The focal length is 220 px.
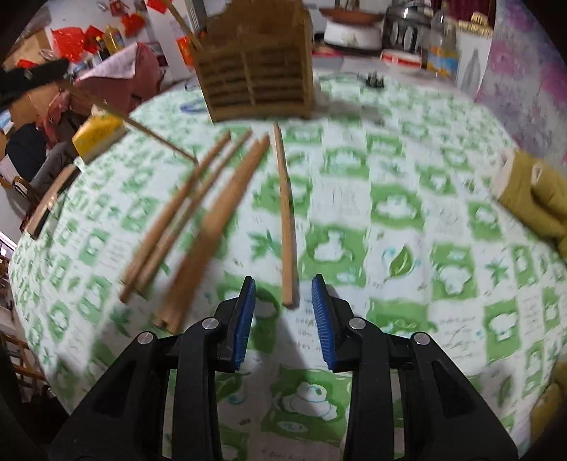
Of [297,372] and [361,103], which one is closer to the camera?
[297,372]

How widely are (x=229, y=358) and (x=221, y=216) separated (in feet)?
0.40

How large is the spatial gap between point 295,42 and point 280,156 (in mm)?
137

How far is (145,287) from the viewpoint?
0.441 feet

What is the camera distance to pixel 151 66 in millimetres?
1265

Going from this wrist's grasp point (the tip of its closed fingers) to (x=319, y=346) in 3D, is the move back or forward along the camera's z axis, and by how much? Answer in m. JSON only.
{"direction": "back", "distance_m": 0.026}

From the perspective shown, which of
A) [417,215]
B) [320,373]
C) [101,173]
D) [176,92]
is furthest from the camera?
[176,92]

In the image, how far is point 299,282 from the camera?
0.422ft

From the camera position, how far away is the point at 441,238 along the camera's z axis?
13.2cm

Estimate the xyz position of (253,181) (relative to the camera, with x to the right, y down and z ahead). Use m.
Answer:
(-0.027, -0.041, 0.190)

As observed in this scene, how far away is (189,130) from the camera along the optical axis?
10.96 inches

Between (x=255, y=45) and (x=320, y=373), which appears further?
(x=255, y=45)

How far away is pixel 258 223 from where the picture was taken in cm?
16.0

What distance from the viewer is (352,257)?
0.439 ft

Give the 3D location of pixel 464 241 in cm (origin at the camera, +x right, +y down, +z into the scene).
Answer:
(14.2, 1.1, 12.7)

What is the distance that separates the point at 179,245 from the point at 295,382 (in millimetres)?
126

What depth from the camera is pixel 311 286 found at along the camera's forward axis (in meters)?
0.13

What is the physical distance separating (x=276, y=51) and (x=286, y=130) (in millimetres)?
99

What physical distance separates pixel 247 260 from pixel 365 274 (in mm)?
76

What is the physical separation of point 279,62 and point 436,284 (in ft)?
0.87

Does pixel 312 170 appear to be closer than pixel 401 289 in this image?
No

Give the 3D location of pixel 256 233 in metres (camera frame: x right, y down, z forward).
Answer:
(-0.020, 0.004, 0.155)

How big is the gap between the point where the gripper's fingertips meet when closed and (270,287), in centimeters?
0.9

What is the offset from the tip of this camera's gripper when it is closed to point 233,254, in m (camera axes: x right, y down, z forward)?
(-0.036, -0.018, 0.017)

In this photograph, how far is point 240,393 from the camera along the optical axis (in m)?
0.09

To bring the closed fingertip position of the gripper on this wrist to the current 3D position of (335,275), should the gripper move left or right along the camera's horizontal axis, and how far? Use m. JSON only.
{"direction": "right", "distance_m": 0.031}

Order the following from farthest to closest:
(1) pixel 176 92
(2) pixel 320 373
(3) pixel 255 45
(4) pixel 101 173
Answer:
(1) pixel 176 92
(4) pixel 101 173
(3) pixel 255 45
(2) pixel 320 373
